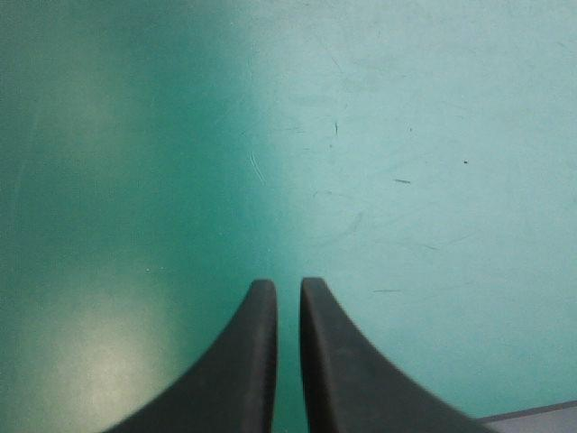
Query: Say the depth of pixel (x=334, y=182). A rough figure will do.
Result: around 25 cm
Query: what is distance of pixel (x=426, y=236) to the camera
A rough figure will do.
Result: around 24 cm
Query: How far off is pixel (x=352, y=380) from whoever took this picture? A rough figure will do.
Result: around 7 cm
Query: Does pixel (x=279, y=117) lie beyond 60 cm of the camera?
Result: no
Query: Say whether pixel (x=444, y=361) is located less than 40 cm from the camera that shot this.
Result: yes
